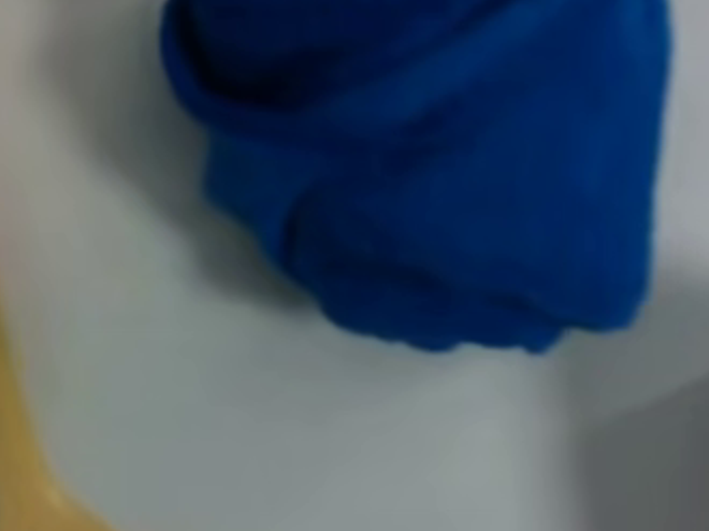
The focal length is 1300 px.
Report the depth value at the spot at pixel (198, 366). Looks like 239 mm.
How far away does the spot at pixel (69, 194) sit from the point where this was shot? Around 234 mm.
what is distance of the spot at pixel (162, 420) to the camera Depth: 237 mm.
Estimate how far from the lens the spot at pixel (140, 265) is. Roughly 237 mm from the viewpoint.
Tell me the distance from the viewpoint to the spot at pixel (29, 497). It's about 228 mm away.
Need depth of the spot at pixel (125, 388) from the camera. Maybe 236 mm.
